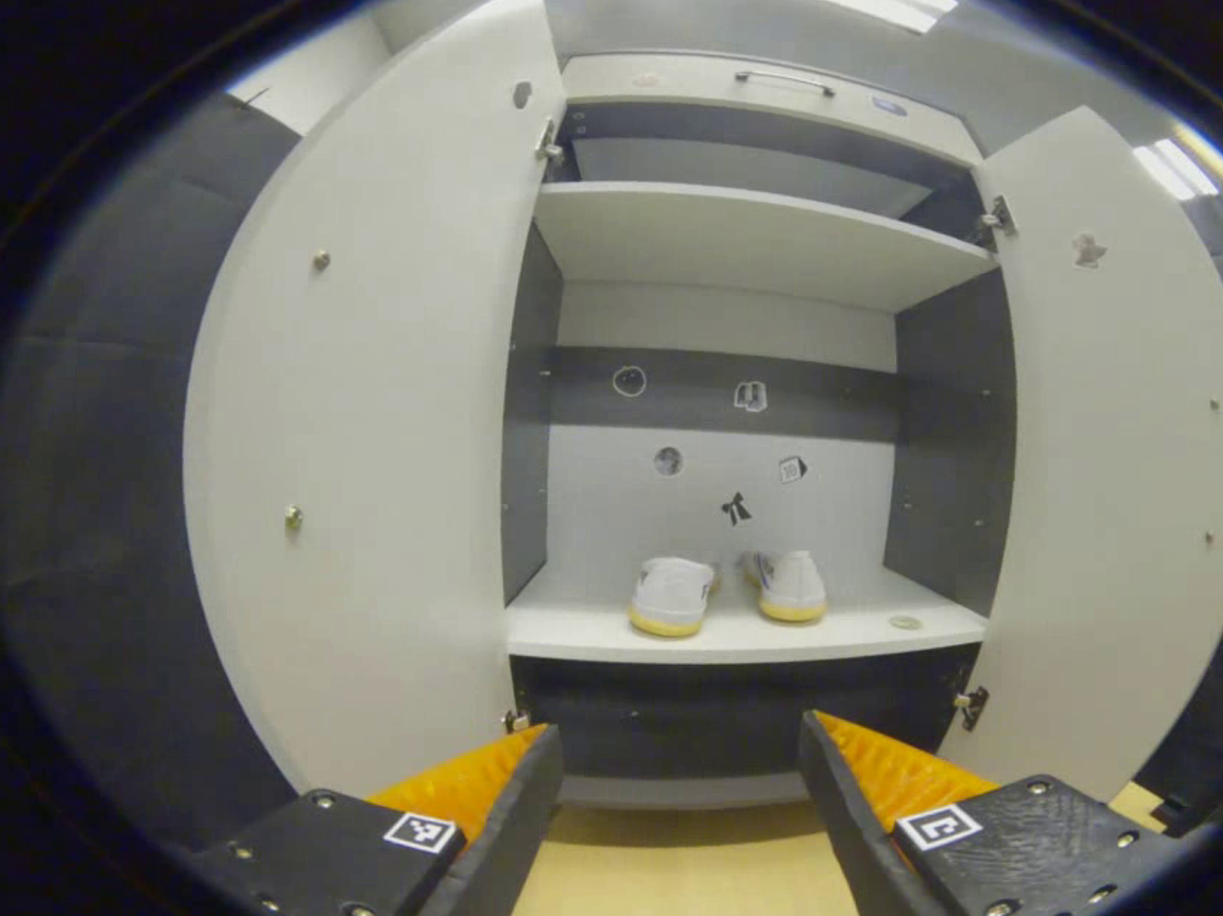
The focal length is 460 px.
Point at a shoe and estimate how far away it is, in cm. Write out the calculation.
Pixel: (674, 581)
Opposite edges: (638, 585), (704, 607)
Apparent size = √((704 − 638)² + (607 − 585)²) = 70 px
Actual size ≈ 6.6 cm
Depth = focal length × actual size / apparent size = 460 × 6.6 / 70 = 43.4 cm
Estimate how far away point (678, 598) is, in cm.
41.6
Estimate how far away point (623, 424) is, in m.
0.612
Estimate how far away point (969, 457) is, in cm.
47.4
